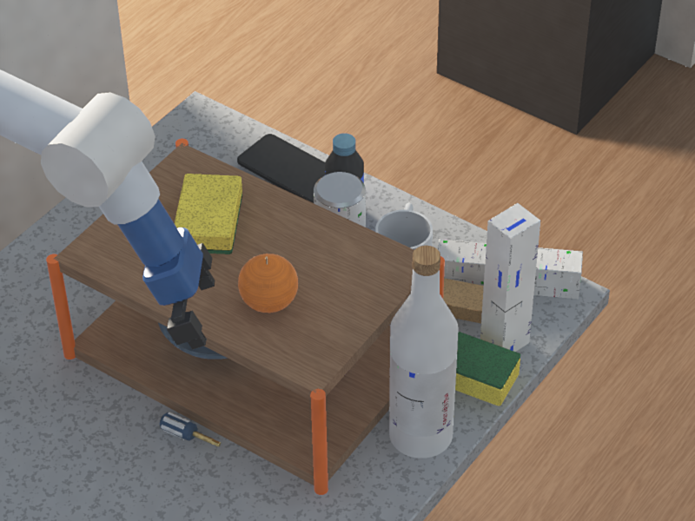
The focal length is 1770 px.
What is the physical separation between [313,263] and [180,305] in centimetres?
36.2

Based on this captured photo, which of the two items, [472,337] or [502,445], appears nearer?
[472,337]

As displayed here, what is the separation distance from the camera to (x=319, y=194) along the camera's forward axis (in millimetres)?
2238

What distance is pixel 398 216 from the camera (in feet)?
7.51

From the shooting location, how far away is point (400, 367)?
6.544 ft

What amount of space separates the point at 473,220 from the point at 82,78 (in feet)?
3.04

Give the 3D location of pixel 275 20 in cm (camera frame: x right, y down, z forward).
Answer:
(-14.9, -49.8, 367.7)

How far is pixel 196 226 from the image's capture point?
2086 mm

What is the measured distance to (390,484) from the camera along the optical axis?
2.07 m

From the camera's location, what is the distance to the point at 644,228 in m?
3.23

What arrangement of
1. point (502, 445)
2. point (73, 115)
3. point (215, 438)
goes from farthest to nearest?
point (502, 445) → point (215, 438) → point (73, 115)

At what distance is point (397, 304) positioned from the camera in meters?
2.04

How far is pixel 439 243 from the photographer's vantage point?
2278 millimetres

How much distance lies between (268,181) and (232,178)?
11.46 inches

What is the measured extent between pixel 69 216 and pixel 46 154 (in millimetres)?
745

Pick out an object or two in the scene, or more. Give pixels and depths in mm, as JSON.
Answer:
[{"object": "box", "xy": [510, 278], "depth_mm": 2098}, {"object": "bottle", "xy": [423, 364], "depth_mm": 1975}]

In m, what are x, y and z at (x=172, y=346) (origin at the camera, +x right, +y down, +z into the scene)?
(-0.217, 0.106, 2.199)
